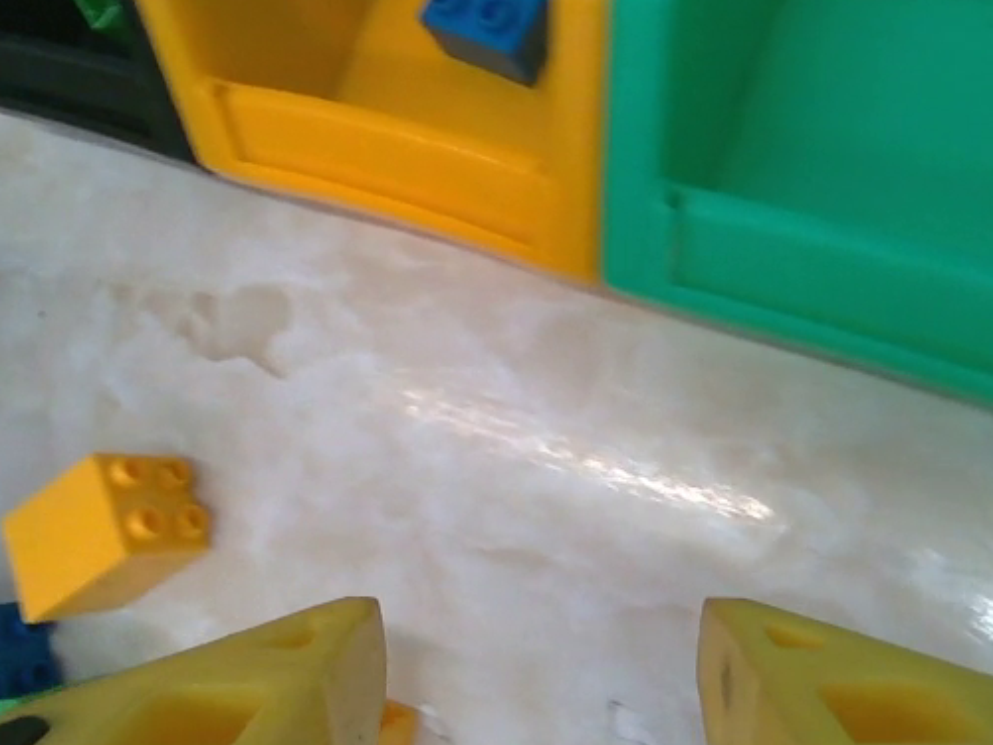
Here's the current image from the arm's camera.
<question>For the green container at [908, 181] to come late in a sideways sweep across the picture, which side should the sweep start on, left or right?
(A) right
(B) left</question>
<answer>(B) left</answer>
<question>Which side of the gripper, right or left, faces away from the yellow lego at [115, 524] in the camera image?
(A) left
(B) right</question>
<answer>(B) right</answer>
